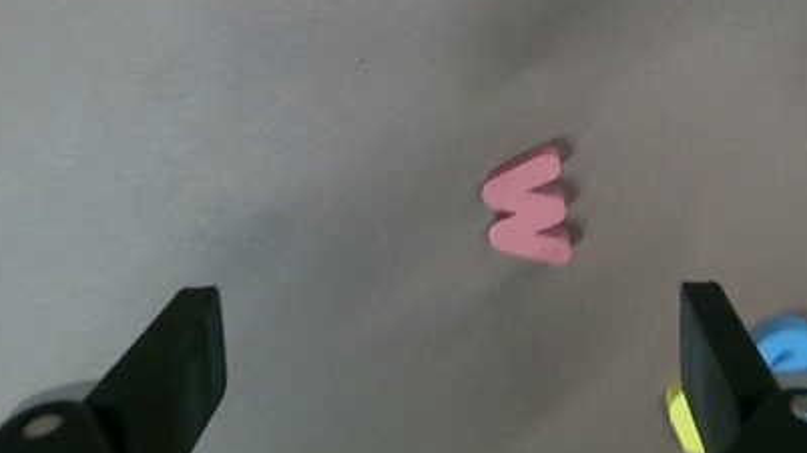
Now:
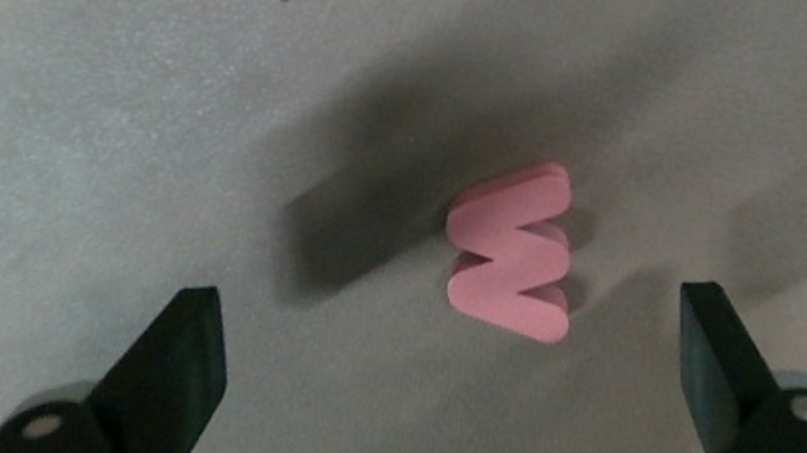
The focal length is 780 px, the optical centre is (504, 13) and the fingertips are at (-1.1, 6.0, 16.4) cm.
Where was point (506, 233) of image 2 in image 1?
[523, 194]
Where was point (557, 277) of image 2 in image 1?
[559, 221]
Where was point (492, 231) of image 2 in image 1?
[513, 194]
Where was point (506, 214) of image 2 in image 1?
[522, 181]
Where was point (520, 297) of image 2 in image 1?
[537, 236]
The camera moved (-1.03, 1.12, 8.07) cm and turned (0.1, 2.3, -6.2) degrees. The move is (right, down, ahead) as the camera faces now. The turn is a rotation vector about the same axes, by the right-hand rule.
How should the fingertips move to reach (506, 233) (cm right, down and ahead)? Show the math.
In image 1: (523, 194)
Lens distortion: small
Without the rotation = (523, 194) rotated by (-0.1, -2.3, 6.2) degrees = (472, 195)
Parallax in y = 195 - 233 = -38 px
Pixels from centre = 195 - 13 = 182 px
Depth = (focal length * move down - pixels from centre * move ahead) / parallax = (780 * 1.12 - 182 * 8.07) / (-38) = (873.6 - 1468.74) / (-38) = -595.14 / (-38) = 15.7 cm
Right of the camera = (x - centre x) * depth / focal length = (506 - 504) * 15.7 / 780 = 0.0 cm
Down from the camera = (y - centre y) * depth / focal length = (233 - 13) * 15.7 / 780 = 4.4 cm
Offset = (right, down, depth) - fingertips = (0.0, 4.4, 15.7) - (-1.1, 6.0, 16.4) = (1.1, -1.6, -0.7) cm
Is that point where the fingertips would close? maybe
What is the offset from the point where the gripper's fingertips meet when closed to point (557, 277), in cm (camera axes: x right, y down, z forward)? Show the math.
In image 1: (559, 221)
Lens distortion: small
Without the rotation = (559, 221) rotated by (-0.1, -2.3, 6.2) degrees = (505, 225)
Parallax in x = 505 - 557 = -52 px
Pixels from centre = 505 - 504 = 1 px
Depth = (focal length * move right - pixels from centre * move ahead) / parallax = (780 * (-1.03) - 1 * 8.07) / (-52) = (-803.4 - 8.07) / (-52) = -811.47 / (-52) = 15.6 cm
Right of the camera = (x - centre x) * depth / focal length = (557 - 504) * 15.6 / 780 = 1.1 cm
Down from the camera = (y - centre y) * depth / focal length = (277 - 13) * 15.6 / 780 = 5.3 cm
Offset = (right, down, depth) - fingertips = (1.1, 5.3, 15.6) - (-1.1, 6.0, 16.4) = (2.2, -0.7, -0.8) cm
Is that point where the fingertips would close? maybe
